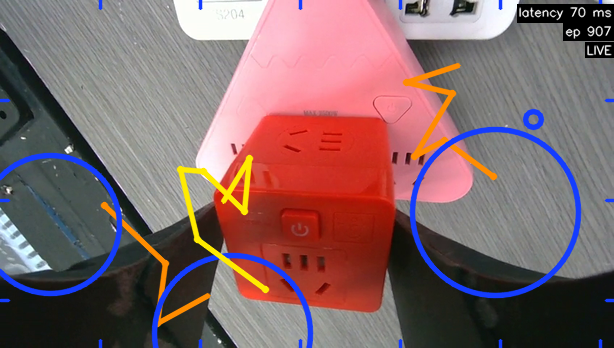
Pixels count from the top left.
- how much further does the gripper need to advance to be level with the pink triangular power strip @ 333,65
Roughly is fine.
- 4cm
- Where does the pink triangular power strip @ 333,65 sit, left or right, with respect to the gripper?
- right
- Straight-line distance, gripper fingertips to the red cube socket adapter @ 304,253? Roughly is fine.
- 4cm
